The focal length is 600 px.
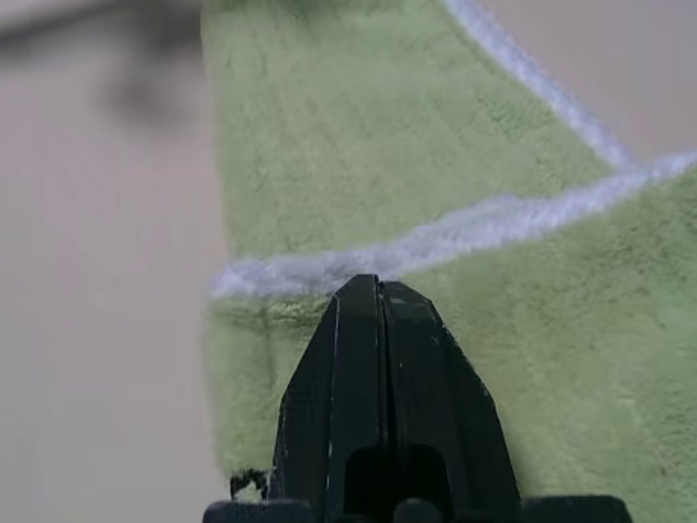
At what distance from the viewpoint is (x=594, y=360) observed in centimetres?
12.0

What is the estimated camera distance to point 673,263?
5.05 inches

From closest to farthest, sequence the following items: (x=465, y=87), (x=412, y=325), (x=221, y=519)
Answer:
(x=221, y=519)
(x=412, y=325)
(x=465, y=87)

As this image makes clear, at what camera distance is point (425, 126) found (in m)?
0.18

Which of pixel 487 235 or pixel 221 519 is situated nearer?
pixel 221 519

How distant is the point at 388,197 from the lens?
0.16 metres

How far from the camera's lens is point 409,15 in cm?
22.3

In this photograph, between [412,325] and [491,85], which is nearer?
[412,325]

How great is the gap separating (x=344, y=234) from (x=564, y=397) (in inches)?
2.51

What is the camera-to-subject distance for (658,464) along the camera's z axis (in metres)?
0.11

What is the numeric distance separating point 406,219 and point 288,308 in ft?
0.13

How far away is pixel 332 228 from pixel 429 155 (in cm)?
3.7

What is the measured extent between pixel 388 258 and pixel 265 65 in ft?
0.37

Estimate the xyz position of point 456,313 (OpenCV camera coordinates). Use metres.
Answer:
(0.023, 0.011, 0.130)

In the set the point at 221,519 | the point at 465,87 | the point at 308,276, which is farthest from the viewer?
the point at 465,87

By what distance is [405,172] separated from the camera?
16.5 cm

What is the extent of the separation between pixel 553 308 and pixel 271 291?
0.200 feet

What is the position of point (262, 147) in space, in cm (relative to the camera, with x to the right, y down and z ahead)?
(-2.7, -3.5, 18.4)

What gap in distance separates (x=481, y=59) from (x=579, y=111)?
0.04m

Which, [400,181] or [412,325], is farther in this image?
[400,181]

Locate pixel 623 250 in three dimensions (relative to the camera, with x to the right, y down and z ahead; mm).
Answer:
(59, -2, 131)

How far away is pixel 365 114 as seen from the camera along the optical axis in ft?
0.61

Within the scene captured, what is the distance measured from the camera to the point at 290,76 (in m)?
0.21
